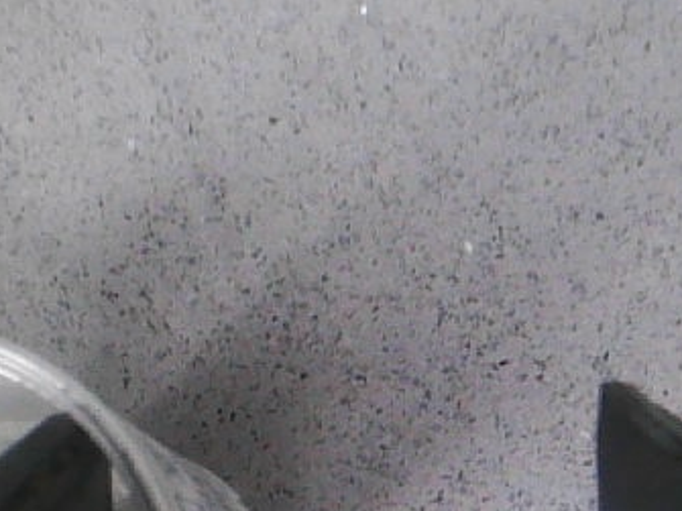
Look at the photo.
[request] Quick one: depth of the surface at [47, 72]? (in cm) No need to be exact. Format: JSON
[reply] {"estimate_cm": 35}
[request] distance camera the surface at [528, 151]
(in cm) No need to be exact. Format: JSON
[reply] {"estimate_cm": 34}
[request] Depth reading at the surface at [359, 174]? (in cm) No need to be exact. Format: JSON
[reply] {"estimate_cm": 34}
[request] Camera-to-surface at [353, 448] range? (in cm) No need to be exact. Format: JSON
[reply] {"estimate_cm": 32}
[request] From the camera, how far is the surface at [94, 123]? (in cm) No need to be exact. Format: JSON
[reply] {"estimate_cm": 34}
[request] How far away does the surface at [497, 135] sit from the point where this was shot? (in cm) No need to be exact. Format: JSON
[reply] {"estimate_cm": 34}
